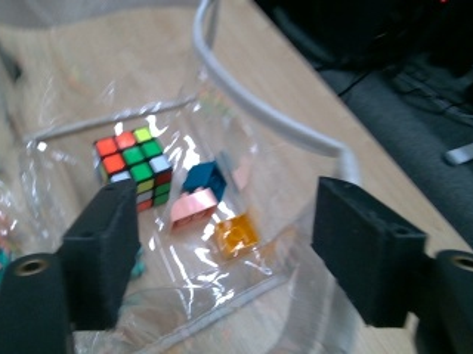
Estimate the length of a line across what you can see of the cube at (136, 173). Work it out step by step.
Actual span ≈ 7.6 cm
Opposite edges: (123, 133), (148, 208)
Span in the image = √((148 - 123)² + (208 - 133)²) = 79 px
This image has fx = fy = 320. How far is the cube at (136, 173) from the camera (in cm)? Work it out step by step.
Distance from the camera = focal length × actual span / span in the image = 320 × 7.6 / 79 = 30.8 cm
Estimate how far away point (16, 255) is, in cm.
27.7
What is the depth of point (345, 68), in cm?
165.2
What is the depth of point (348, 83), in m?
1.610
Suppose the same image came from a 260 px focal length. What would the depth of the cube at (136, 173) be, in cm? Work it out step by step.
Distance from the camera = focal length × actual span / span in the image = 260 × 7.6 / 79 = 25.0 cm
